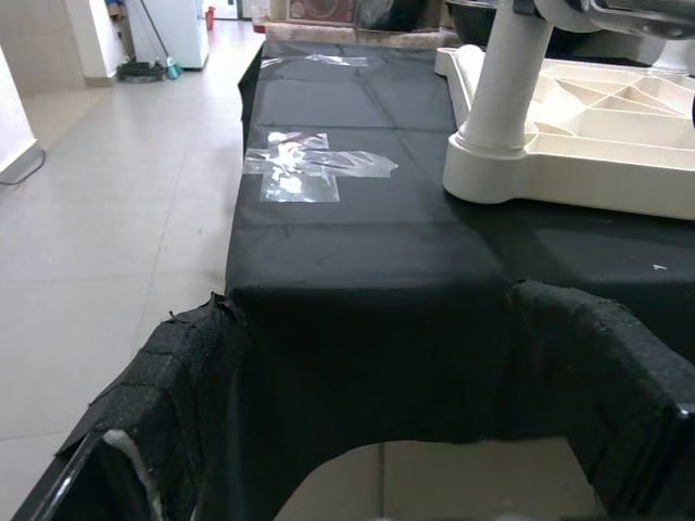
Query: Give me the depth of the point at (265, 358).
Result: 24.4 centimeters
Query: Give me the depth of the point at (288, 262).
Result: 25.0 centimeters
Query: Give me the depth of the point at (336, 246).
Result: 26.5 centimeters
Query: Give me the depth of the point at (335, 150).
Result: 39.3 centimeters
Query: Give me the depth of the point at (293, 20).
Result: 109.9 centimeters
Query: Give me the depth of the point at (354, 188).
Result: 33.0 centimeters
Query: I want to know how far the point at (474, 221) is from the camera.
Result: 29.7 centimeters
